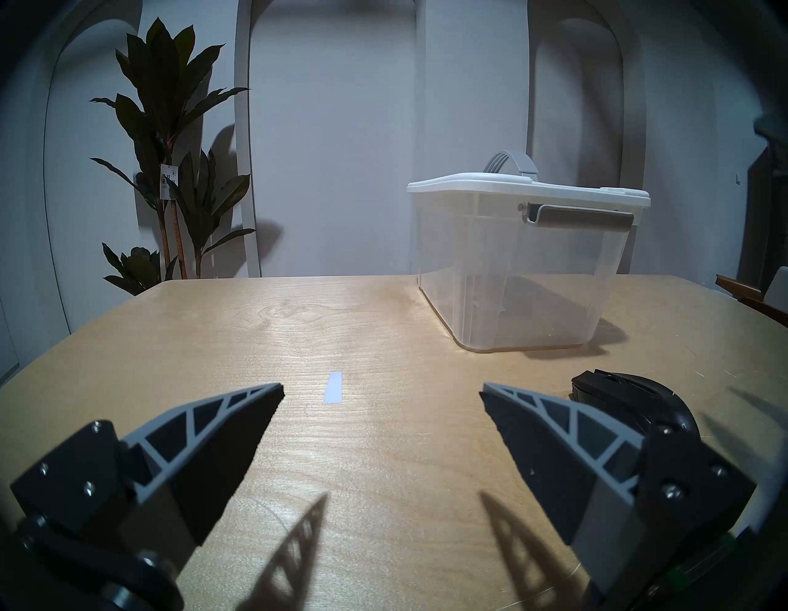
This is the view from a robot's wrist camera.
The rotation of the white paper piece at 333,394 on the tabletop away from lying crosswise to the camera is 87 degrees.
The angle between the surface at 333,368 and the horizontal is 0 degrees.
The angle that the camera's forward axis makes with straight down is 70 degrees.
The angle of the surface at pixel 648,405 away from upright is 82 degrees.
